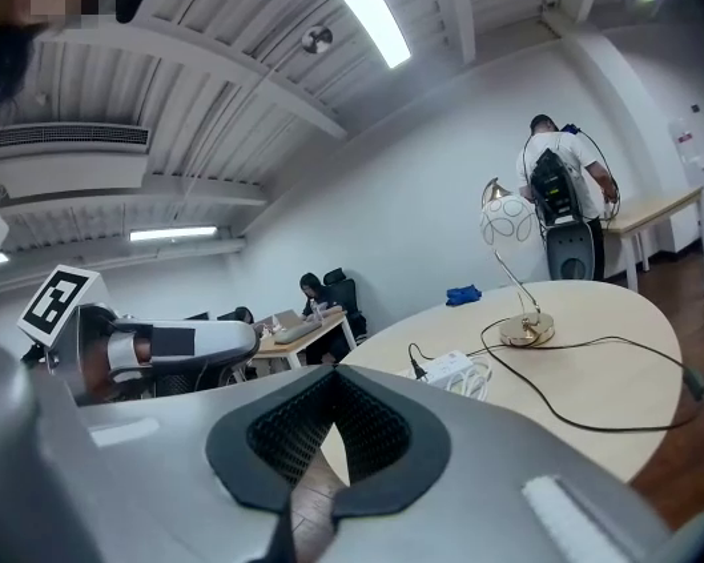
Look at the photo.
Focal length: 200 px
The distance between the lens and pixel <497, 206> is 13.5 in.
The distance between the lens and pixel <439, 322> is 30.5 in.
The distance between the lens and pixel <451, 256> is 73.3 in.
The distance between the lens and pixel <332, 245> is 95.6 in.
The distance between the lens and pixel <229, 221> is 126.5 in.
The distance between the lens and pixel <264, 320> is 74.4 in.
